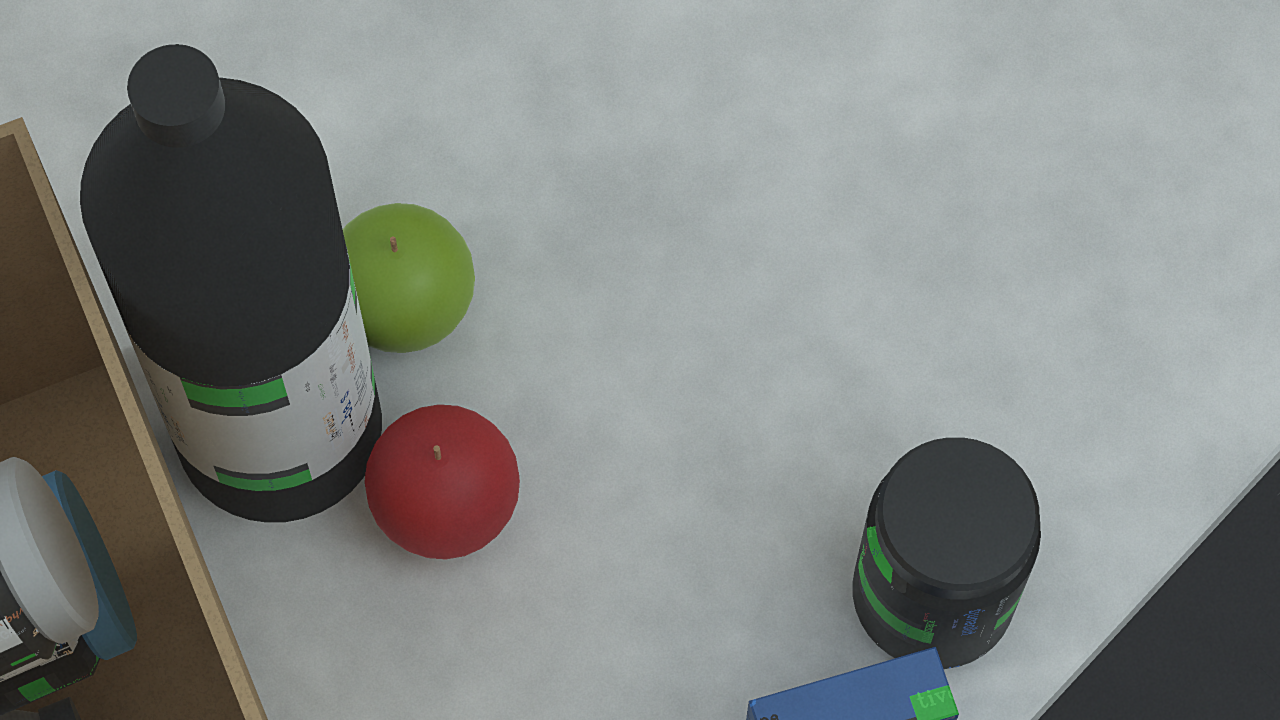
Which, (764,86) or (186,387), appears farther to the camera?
(764,86)

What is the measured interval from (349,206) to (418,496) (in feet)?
0.550

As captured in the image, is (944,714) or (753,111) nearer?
(944,714)

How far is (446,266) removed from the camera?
1216 mm

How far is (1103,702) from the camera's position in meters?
2.007

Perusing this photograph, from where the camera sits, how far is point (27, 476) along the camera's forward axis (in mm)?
1039

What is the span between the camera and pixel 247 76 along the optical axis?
4.290ft

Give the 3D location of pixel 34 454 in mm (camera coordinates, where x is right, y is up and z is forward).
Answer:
(-255, -40, 1236)

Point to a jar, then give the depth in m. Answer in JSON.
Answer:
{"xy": [946, 551], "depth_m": 1.114}

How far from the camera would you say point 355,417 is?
117.9 centimetres

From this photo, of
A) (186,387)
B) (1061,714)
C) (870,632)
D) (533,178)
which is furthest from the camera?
(1061,714)

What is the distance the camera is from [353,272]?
3.981 ft

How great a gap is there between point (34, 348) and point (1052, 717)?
0.987 m

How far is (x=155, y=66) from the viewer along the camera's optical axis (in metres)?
0.959

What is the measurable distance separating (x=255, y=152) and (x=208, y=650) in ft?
0.948

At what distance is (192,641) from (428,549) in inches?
4.22

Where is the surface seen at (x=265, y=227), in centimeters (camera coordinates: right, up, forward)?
(-12.8, 4.5, 100.3)

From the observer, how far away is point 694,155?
1294mm
